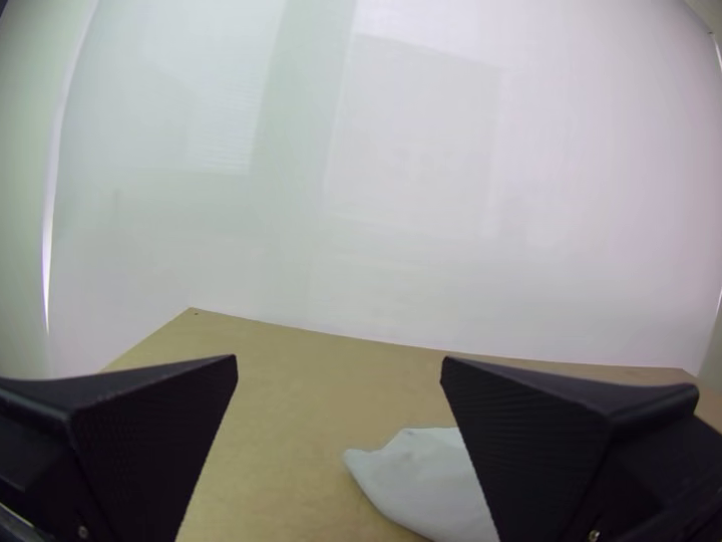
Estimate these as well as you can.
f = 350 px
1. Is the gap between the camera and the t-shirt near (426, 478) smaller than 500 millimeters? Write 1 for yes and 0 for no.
1
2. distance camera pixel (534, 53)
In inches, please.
20.2 inches
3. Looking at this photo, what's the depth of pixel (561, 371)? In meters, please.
0.549 meters
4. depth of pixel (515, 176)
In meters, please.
0.552 meters
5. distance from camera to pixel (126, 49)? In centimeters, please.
47.1 centimeters
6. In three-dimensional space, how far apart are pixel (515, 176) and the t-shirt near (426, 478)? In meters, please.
0.504 meters
